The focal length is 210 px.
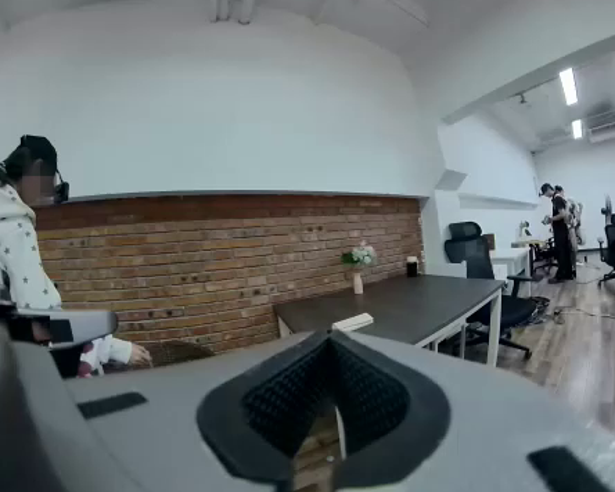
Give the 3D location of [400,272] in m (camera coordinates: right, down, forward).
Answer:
(0.783, 0.232, 1.649)

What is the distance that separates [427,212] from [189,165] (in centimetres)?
186.2

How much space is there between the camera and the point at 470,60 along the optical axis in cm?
103.6

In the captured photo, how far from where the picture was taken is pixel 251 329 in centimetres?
122.0

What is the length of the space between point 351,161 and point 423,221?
0.942m

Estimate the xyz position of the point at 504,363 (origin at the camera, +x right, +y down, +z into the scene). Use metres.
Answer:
(1.522, 0.987, 1.130)

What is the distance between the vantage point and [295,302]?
1.250 metres

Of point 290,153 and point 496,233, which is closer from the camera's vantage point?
point 290,153

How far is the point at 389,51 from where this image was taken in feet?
5.242

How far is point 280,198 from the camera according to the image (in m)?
1.307

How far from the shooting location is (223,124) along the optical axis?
3.457 ft

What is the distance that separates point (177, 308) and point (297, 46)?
2.004m

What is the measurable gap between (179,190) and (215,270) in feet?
1.573

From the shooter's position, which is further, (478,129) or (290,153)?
(478,129)

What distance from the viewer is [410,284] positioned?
128.9 cm

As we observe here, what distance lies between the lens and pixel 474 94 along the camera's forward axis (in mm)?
1116

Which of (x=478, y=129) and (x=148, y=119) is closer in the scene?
(x=148, y=119)
